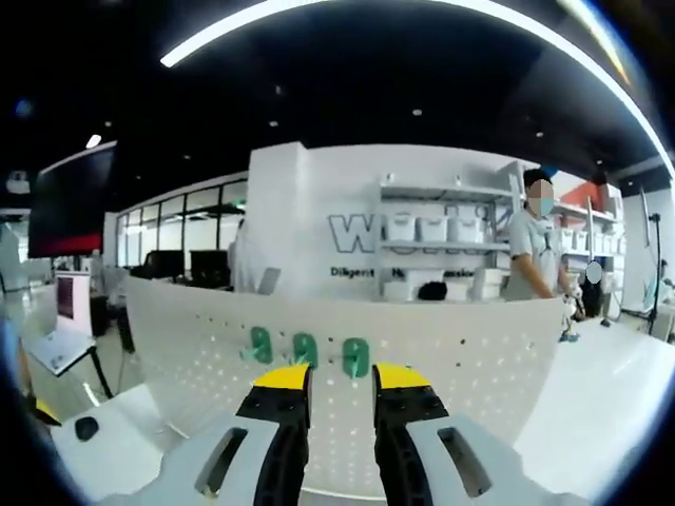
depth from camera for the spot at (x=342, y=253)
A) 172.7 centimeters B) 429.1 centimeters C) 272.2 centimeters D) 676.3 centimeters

C)

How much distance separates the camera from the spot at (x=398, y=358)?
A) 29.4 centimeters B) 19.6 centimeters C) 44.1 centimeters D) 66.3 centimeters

B)

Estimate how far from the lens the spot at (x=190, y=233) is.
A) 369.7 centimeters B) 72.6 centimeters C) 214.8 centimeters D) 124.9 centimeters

A)

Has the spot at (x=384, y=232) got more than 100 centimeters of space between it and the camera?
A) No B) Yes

B)

